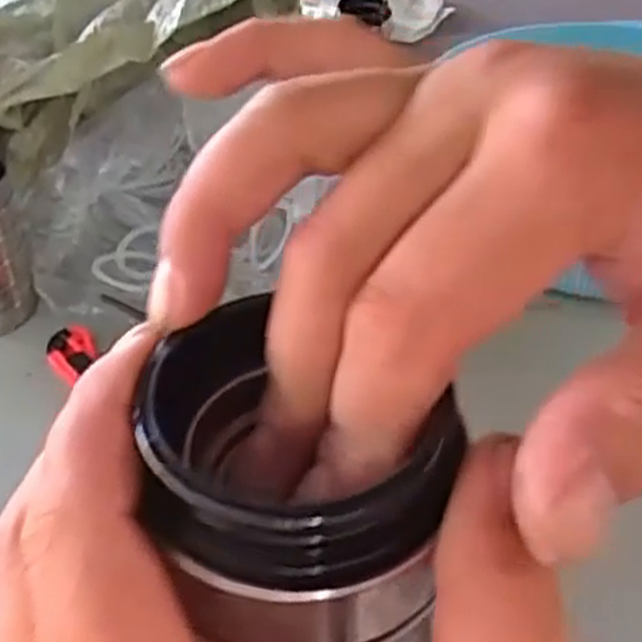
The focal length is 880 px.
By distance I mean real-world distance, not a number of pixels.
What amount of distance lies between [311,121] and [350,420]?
0.194 feet

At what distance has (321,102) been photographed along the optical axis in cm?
17.5

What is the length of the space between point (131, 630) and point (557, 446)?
2.89 inches

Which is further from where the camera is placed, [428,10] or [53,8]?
[428,10]

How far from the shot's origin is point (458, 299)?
0.16 m

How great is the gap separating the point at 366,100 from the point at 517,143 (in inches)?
1.34

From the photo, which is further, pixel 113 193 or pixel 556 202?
pixel 113 193

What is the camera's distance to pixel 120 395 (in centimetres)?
16.6

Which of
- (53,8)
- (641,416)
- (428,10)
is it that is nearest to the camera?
(641,416)

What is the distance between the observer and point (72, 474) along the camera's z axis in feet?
0.50

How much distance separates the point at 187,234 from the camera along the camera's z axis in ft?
0.58

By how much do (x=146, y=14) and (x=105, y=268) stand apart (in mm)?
198

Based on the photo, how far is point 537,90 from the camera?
0.16 meters

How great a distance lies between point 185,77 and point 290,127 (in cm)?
4.0

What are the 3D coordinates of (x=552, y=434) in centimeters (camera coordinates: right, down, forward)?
(3.7, 1.8, 14.8)

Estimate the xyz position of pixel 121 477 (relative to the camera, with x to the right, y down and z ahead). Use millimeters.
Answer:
(-35, 27, 156)

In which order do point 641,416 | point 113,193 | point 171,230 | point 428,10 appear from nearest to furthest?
1. point 641,416
2. point 171,230
3. point 113,193
4. point 428,10

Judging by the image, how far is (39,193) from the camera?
679 mm

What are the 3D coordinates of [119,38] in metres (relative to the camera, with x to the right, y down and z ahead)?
(-0.138, -0.193, 0.583)

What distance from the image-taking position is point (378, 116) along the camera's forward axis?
0.18m

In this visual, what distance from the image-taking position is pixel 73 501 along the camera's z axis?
150 millimetres

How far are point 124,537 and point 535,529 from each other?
6.6cm

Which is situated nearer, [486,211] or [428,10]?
[486,211]
